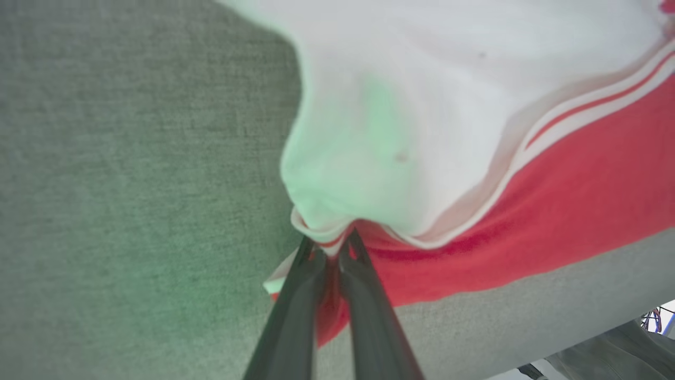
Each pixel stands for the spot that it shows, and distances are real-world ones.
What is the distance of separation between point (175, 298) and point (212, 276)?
0.63 inches

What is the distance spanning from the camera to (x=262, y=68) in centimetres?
7.6

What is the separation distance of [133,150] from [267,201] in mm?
43

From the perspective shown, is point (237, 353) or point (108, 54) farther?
point (237, 353)

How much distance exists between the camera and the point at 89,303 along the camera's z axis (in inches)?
3.44

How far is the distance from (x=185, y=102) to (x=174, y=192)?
2.9 centimetres

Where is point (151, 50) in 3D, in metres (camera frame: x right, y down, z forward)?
(-0.050, -0.036, 0.069)

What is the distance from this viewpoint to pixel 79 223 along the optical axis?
3.09 inches

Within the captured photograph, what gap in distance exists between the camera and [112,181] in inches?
3.07

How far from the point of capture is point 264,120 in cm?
8.2

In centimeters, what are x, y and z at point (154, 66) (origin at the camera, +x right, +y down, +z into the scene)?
(-5.1, -3.2, 7.0)

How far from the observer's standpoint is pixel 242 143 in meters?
0.08

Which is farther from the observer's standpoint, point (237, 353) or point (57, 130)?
point (237, 353)

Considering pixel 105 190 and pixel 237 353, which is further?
pixel 237 353

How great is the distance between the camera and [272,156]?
0.09m

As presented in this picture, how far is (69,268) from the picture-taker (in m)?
0.08

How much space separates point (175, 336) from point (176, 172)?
0.218ft

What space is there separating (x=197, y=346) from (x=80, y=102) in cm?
9.5

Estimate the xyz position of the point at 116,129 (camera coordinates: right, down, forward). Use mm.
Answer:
(-64, -16, 74)

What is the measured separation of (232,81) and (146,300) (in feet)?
0.27

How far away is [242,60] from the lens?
0.244 ft
